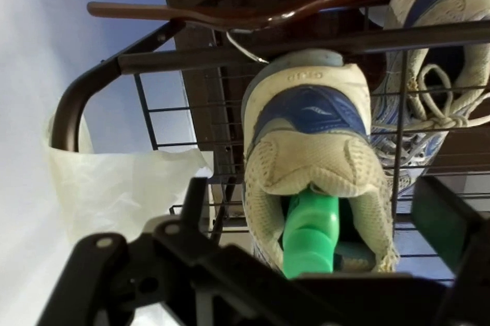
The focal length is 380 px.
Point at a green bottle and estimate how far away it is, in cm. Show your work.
Location: (311, 232)
Opposite edges: (284, 230), (337, 239)
Span in the image = sqrt((337 - 284)**2 + (239 - 230)**2) = 54 px
True span ~ 2.6 cm
Depth = focal length * true span / span in the image = 380 * 2.6 / 54 = 18.3 cm
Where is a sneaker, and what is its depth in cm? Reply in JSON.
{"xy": [307, 98], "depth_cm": 20.3}
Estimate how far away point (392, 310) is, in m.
0.085
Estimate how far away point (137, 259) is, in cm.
11.0
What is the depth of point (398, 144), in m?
0.277
